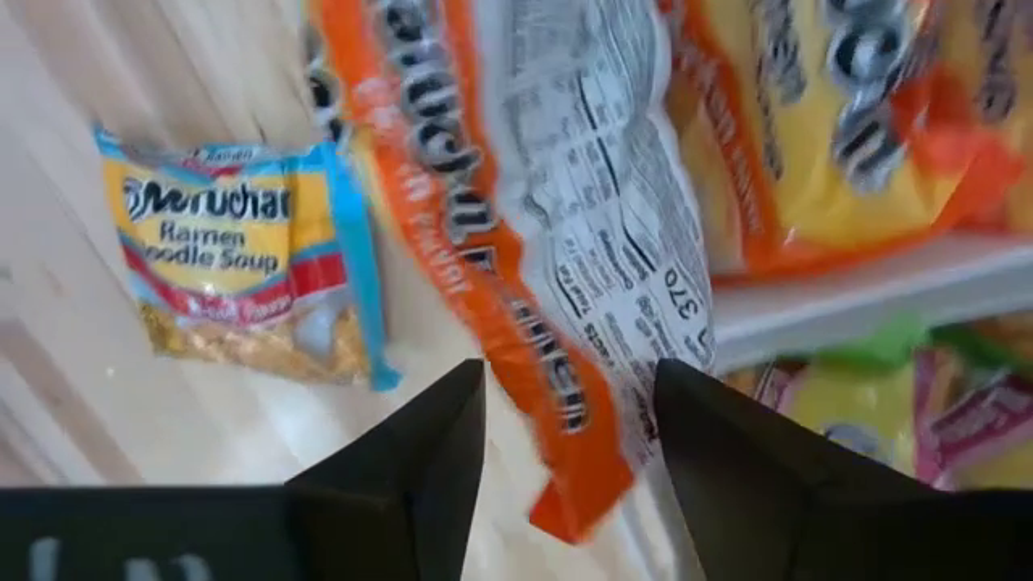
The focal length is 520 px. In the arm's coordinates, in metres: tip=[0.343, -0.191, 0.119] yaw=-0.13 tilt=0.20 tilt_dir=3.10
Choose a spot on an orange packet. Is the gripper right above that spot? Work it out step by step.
Orange packet: pixel (549, 276)
Going straight down, the gripper lands at: (571, 381)
Error right in the image ≈ -0.004 m
Error up in the image ≈ 0.024 m
Image right, in the arm's axes = (cos(yaw), sin(yaw)) = (cos(-0.13), sin(-0.13)) = (0.992, -0.130)
Image up, in the arm's axes = (-sin(yaw), cos(yaw)) = (0.130, 0.992)
Move = error right × image right + error up × image up = -0.004 × (0.992, -0.130) + 0.024 × (0.130, 0.992) = (-0.001, 0.024) m
Target = tip + move = (0.343, -0.191) + (-0.001, 0.024) = (0.342, -0.167) m
Distance to move = √((-0.001)² + 0.024²) = 0.024 m
Lined up (within 0.02 m)? 0.024 ≥ 0.02, so no
